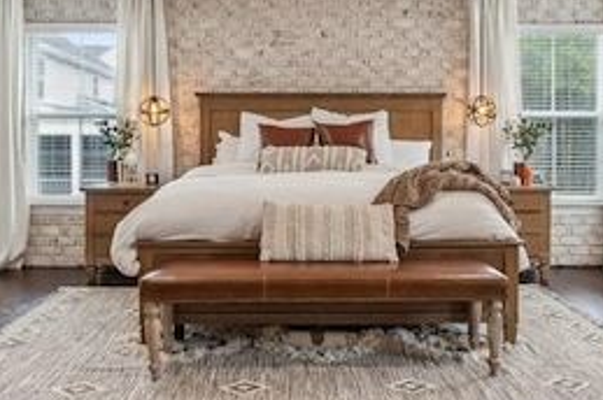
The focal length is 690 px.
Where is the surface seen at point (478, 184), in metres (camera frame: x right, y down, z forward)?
(1.13, -0.11, 4.33)

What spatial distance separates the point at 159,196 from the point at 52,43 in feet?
9.62

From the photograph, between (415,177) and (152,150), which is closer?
(415,177)

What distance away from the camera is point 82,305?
494 cm

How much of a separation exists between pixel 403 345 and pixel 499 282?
2.69ft

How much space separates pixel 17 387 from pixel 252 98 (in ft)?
11.0

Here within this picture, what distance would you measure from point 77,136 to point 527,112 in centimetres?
421

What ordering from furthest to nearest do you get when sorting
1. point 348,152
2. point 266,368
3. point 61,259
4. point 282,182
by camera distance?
point 61,259, point 348,152, point 282,182, point 266,368

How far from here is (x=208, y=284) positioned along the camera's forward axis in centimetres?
339

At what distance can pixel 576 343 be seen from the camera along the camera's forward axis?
394 cm

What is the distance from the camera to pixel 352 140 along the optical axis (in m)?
5.65

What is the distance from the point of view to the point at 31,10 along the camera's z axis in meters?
6.26

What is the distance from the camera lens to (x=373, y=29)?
20.1 feet

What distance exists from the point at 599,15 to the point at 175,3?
390cm

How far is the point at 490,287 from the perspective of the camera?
333 centimetres

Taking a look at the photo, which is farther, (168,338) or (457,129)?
(457,129)

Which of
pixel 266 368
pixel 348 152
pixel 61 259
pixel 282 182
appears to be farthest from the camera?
pixel 61 259

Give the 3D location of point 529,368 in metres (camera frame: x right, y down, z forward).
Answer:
(1.16, 0.84, 3.53)

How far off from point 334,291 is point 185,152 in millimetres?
3288

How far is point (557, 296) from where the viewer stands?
16.7 ft

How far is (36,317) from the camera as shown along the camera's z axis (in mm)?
4628

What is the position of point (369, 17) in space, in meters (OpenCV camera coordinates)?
(0.62, -1.68, 6.12)

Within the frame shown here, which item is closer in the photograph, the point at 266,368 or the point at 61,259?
the point at 266,368
